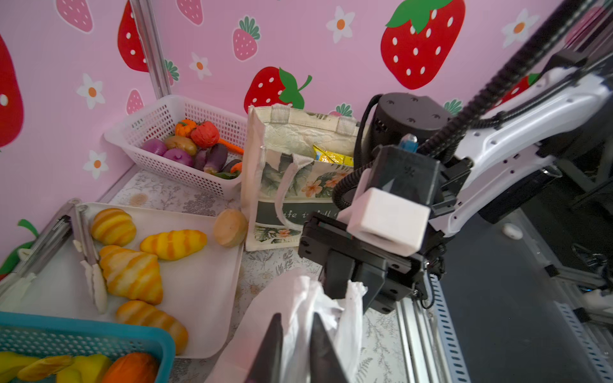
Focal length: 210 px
What's the depth of the spot at pixel (179, 188) in this frame? roughly 57.2 cm
Is it more than 200 cm from the camera to the spot at pixel (216, 100)? nope
Of the two, the spot at pixel (109, 90) and the spot at pixel (505, 249), which one is farther back? the spot at pixel (505, 249)
Camera-to-spot at pixel (109, 19) range? roughly 46.8 cm
Length of the straight line joining the spot at pixel (505, 249) and the spot at pixel (216, 100)? roughly 99.6 cm
How far away from the viewer does the spot at pixel (185, 349) sit? roughly 35.9 cm
I want to know how far the spot at pixel (230, 177) is from the camera. roughly 53.3 cm
